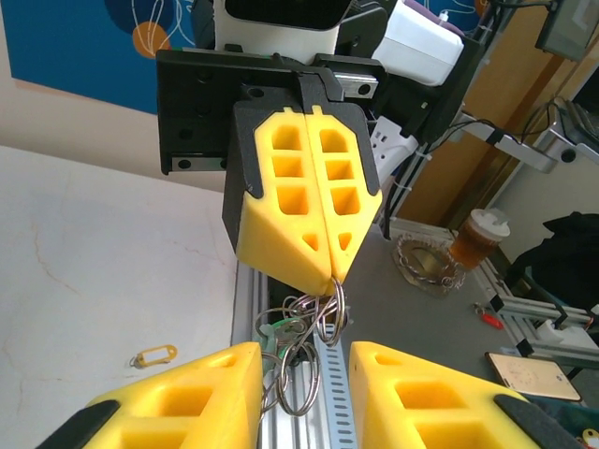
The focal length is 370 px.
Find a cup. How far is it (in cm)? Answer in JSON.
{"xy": [485, 228], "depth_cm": 78.5}
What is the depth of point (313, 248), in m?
0.121
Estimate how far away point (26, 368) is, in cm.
41.9
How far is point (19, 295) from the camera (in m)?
0.482
